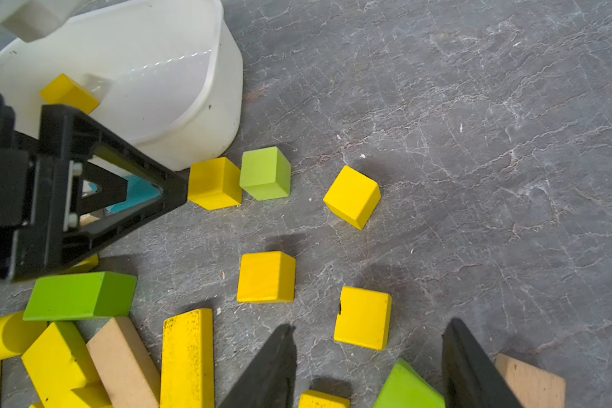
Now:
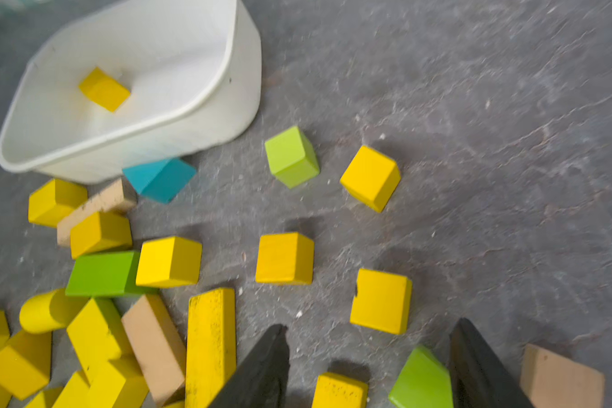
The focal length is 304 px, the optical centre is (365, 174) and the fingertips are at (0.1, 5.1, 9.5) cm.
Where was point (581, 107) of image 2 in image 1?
[543, 134]
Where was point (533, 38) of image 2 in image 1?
[501, 69]
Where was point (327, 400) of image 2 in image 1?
out of view
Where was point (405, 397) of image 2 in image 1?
out of view
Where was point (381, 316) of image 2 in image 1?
[363, 332]
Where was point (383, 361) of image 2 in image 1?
[364, 376]
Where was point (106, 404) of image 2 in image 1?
out of view
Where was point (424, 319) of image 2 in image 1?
[404, 333]
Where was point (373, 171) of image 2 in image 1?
[356, 191]
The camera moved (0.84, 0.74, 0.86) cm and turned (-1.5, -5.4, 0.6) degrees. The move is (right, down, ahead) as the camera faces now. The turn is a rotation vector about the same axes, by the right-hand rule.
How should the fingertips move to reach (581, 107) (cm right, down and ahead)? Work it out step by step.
Match in image 1: (543, 134)
Lens distortion: small, but non-square pixels can throw off triangulation
Estimated depth: about 22.4 cm
Right of the camera: about 16.0 cm
Down from the camera: about -4.6 cm
From the fingertips = (right, down, depth) - fingertips = (16.0, -4.6, 22.4) - (0.1, 5.1, 9.5) = (15.9, -9.7, 12.9) cm
Between the fingers? no
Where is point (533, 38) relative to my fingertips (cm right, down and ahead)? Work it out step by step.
Match in image 1: (501, 69)
Lens distortion: small, but non-square pixels can throw off triangulation
Estimated depth: about 25.5 cm
Right of the camera: about 14.1 cm
Down from the camera: about -10.7 cm
From the fingertips = (right, down, depth) - fingertips = (14.1, -10.7, 25.5) - (0.1, 5.1, 9.5) = (14.0, -15.8, 16.0) cm
Between the fingers? no
